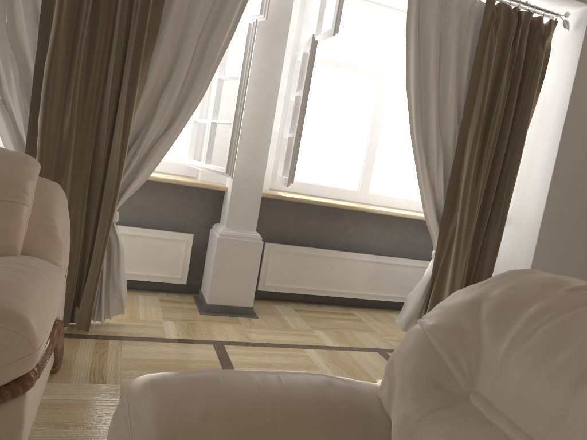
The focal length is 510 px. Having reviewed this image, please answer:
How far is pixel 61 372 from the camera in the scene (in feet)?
7.04

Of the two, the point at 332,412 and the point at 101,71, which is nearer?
the point at 332,412

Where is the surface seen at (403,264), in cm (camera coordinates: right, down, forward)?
(86, 35, 396)

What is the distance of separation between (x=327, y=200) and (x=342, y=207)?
0.18 metres

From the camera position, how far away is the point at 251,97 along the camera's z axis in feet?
10.3

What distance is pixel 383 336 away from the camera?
3390 millimetres

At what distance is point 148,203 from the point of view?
3.41m

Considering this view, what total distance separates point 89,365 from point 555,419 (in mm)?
1997

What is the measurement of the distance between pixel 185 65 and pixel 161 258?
134cm

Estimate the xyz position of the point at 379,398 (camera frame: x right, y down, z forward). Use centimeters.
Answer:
(20, 41, 117)

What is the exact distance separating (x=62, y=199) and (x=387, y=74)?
8.75 feet

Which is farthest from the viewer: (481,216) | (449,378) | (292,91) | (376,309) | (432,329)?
(376,309)

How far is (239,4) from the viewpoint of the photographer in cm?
268

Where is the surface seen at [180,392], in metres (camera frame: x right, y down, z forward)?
(-0.23, 0.34, 1.01)

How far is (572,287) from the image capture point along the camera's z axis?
100 cm

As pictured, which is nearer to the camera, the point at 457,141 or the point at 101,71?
the point at 101,71

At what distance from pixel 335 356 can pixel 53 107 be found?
1.94 meters

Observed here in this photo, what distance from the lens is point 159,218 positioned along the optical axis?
345cm

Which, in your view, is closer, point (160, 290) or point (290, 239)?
point (160, 290)

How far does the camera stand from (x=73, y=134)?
244cm

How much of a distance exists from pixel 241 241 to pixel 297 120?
2.74 ft

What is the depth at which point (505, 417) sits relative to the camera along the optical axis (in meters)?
0.88

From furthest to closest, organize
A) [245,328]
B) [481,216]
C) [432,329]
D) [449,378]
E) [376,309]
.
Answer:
[376,309] > [481,216] > [245,328] > [432,329] > [449,378]
